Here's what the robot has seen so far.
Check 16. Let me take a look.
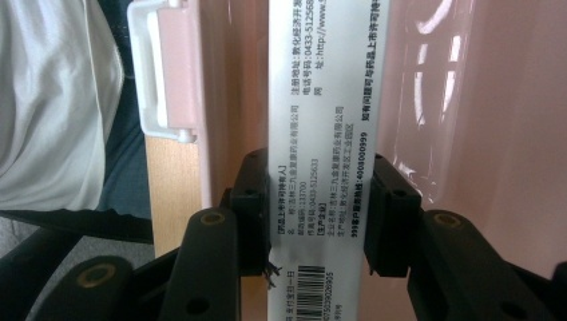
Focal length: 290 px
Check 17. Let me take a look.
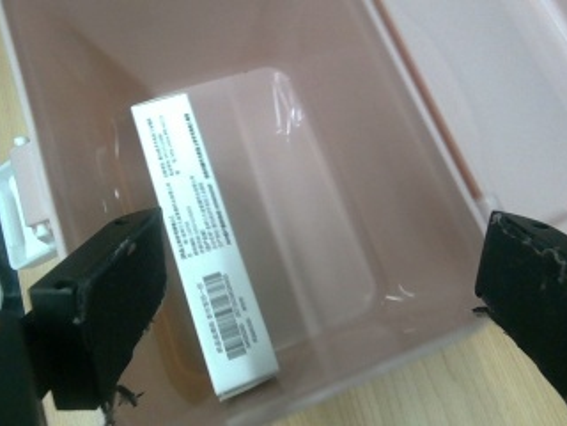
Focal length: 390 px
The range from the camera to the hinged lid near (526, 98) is 21 cm.
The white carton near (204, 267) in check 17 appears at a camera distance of 17 cm.
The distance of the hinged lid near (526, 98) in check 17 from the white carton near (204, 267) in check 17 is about 19 cm.
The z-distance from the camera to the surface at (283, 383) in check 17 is 17 cm.
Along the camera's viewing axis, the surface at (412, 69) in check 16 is 20 cm out.
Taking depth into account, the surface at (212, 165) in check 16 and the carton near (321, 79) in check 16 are 4 cm apart.
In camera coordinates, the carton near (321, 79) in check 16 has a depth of 6 cm.
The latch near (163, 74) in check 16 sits 8 cm from the camera.
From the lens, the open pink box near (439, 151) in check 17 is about 16 cm away.
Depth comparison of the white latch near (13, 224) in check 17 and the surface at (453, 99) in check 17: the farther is the surface at (453, 99) in check 17.
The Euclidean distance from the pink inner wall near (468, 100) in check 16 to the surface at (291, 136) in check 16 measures 19 cm.
